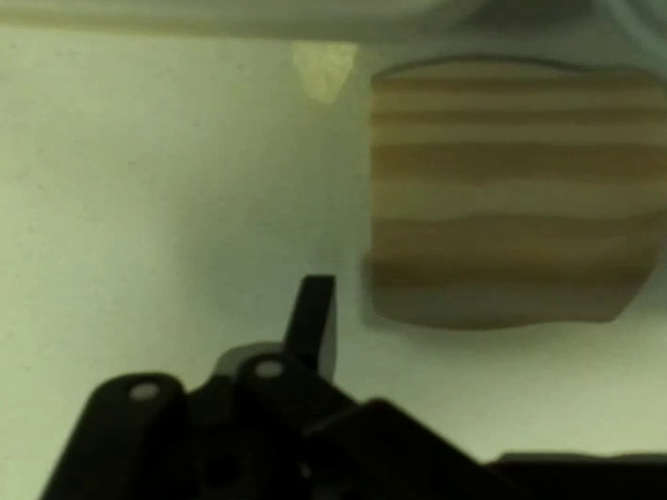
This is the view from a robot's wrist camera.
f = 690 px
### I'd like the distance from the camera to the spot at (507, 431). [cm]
18.4 centimeters

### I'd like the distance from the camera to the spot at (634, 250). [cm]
15.6 centimeters

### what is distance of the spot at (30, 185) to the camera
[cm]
16.4 centimeters

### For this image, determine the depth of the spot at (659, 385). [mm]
176 millimeters

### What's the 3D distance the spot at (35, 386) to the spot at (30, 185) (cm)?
5.5 centimeters

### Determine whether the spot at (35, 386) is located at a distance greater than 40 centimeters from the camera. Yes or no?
No

